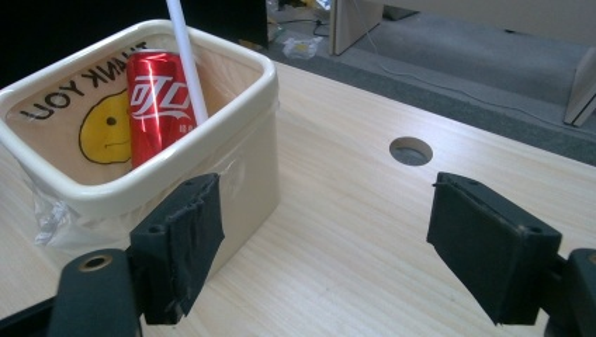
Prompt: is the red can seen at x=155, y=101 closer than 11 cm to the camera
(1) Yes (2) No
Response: (2)

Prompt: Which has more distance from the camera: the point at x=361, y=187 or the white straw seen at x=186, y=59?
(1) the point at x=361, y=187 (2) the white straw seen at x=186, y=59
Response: (1)

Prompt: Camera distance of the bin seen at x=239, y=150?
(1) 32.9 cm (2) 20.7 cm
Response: (2)

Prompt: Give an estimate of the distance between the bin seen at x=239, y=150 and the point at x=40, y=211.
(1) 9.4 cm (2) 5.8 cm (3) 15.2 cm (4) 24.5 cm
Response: (3)

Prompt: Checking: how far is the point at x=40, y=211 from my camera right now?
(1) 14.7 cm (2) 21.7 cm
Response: (2)

